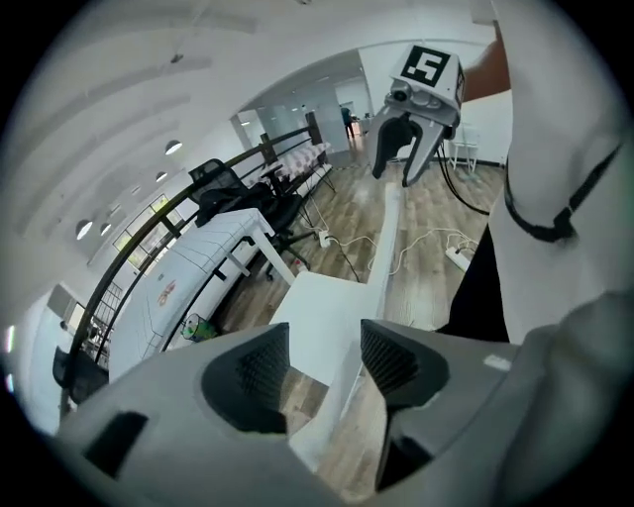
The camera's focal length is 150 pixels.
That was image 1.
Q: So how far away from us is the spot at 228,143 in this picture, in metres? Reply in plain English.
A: Its depth is about 3.4 metres.
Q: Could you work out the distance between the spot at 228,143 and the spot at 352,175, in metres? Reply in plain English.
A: The distance is about 3.8 metres.
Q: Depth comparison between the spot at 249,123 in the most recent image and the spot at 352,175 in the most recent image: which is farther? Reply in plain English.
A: I think the spot at 249,123 in the most recent image.
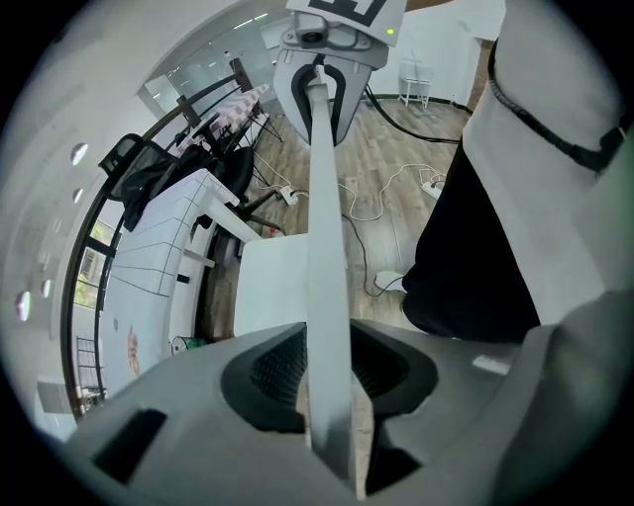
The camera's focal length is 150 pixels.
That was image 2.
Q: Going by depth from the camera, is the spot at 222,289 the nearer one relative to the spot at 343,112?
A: No
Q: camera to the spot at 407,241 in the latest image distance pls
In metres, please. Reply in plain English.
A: It's roughly 0.9 metres from the lens.
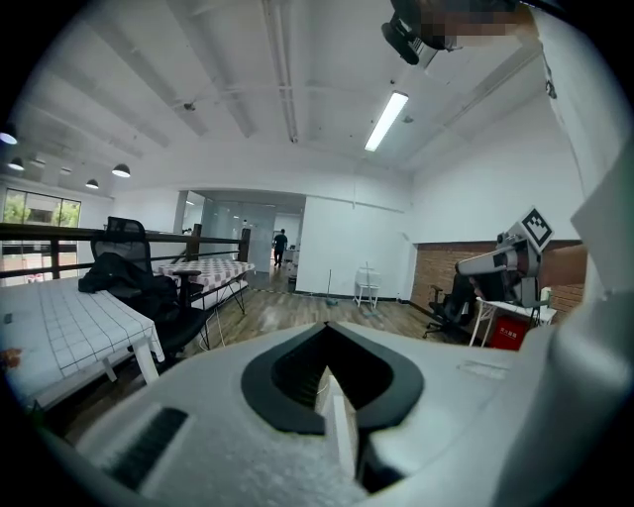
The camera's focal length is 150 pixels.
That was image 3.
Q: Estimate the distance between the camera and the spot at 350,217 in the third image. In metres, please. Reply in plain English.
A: 3.2 metres or so.
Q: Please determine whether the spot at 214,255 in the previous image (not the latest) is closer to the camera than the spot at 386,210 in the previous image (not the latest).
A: No
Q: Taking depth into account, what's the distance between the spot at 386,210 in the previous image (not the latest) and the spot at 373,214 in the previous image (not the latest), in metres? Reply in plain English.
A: Roughly 0.1 metres.
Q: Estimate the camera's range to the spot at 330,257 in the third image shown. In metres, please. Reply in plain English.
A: Somewhere near 3.2 metres.
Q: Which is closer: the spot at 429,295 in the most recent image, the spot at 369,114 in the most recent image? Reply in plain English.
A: The spot at 369,114 in the most recent image is closest.
